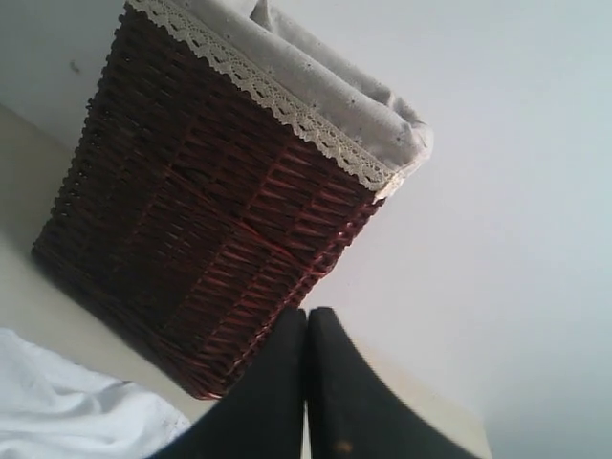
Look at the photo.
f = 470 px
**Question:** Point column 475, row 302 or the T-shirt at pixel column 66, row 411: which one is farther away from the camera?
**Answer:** I'd go with point column 475, row 302.

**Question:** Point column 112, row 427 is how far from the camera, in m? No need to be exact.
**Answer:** It's about 0.43 meters away.

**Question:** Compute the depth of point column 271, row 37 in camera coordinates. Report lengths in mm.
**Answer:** Roughly 389 millimeters.

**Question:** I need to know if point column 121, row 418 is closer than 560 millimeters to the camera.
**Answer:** yes

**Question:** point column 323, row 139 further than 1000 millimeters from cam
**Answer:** no

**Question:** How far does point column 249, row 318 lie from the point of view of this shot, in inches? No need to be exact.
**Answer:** About 19 inches.

